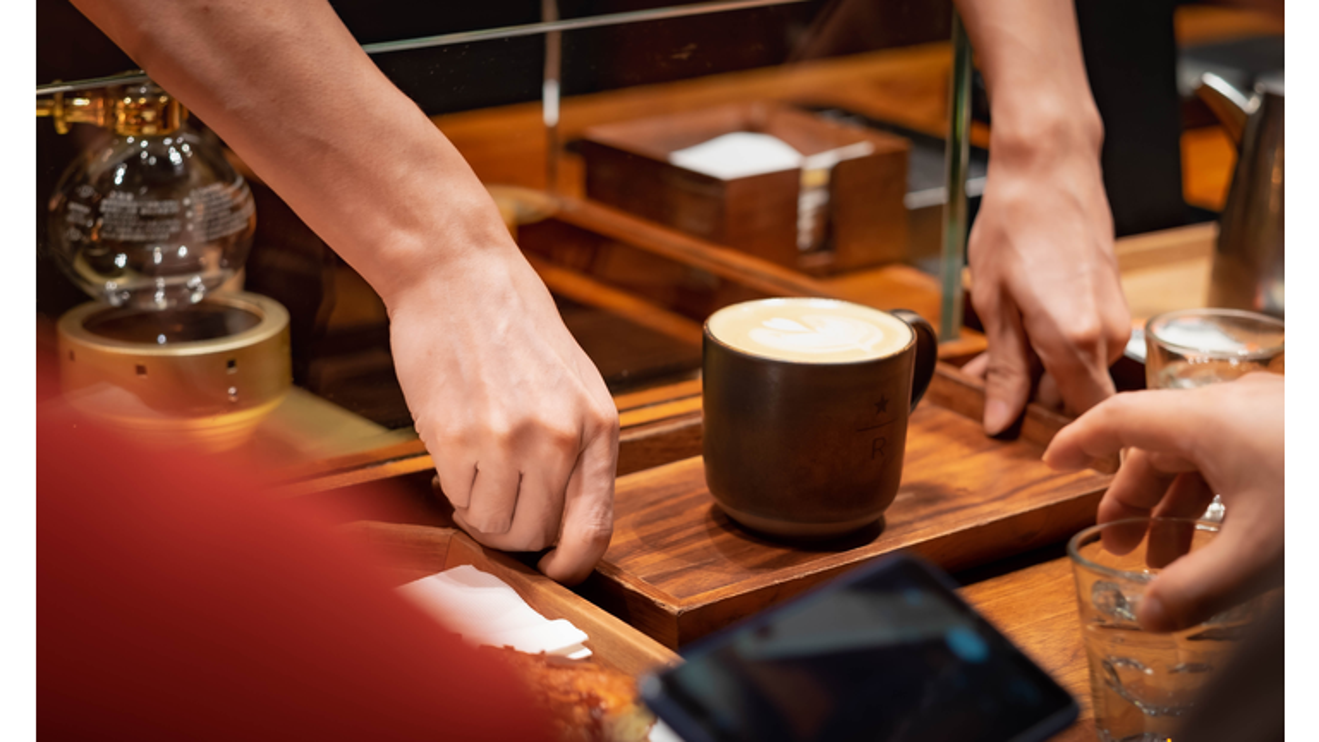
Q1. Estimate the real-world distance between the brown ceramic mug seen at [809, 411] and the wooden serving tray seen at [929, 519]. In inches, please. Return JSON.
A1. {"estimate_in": 3.7}

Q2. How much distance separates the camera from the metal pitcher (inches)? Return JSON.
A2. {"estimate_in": 41.8}

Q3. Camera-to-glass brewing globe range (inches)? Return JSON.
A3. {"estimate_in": 34.8}

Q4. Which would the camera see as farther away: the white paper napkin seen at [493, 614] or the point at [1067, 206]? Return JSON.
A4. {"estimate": "point at [1067, 206]"}

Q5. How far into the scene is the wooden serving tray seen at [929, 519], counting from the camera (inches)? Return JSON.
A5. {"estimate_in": 32.6}

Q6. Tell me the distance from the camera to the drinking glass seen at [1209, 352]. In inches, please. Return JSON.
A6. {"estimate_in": 32.8}

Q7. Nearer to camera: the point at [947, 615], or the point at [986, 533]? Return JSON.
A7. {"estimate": "point at [947, 615]"}

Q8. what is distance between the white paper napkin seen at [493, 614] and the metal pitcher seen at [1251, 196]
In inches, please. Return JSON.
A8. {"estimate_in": 21.3}

